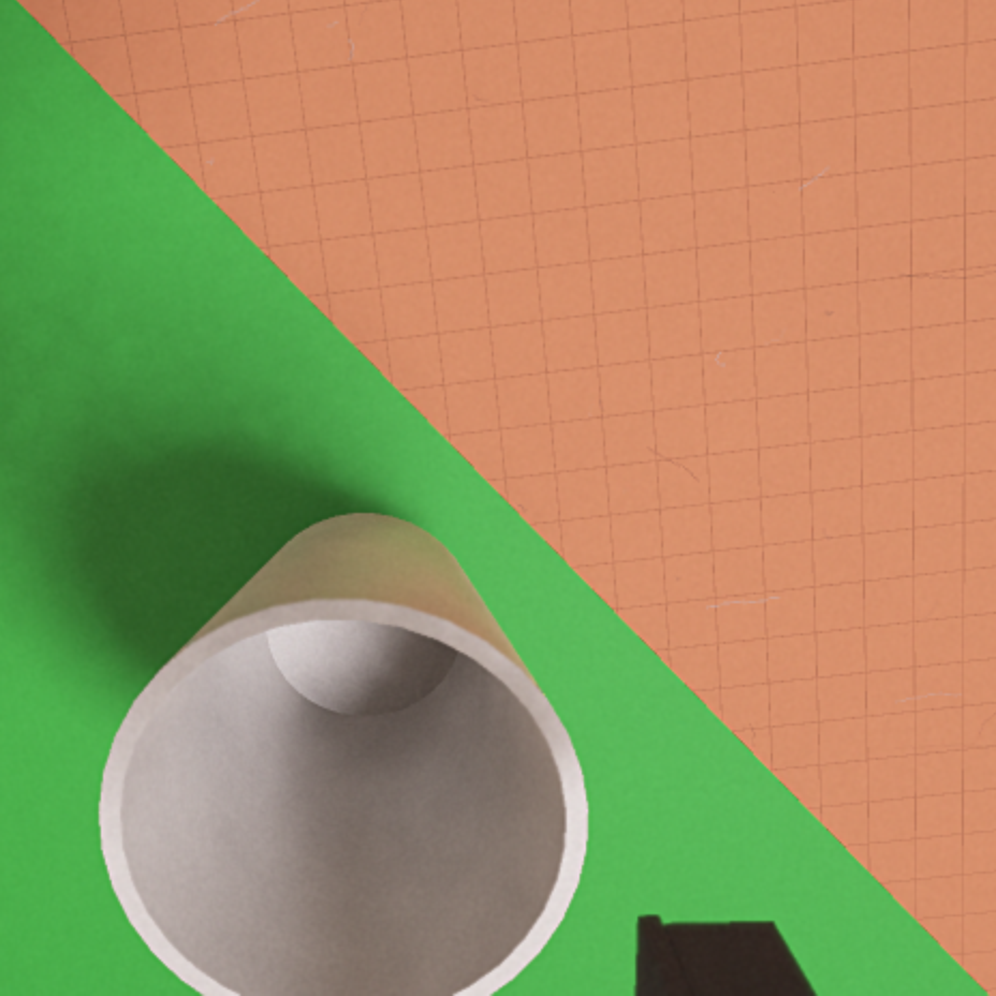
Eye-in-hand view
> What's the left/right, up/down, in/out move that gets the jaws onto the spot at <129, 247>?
3.7 centimetres to the left, 7.8 centimetres up, 12.1 centimetres forward
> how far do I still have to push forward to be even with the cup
9.5 centimetres
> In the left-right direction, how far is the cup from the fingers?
0.8 centimetres to the right
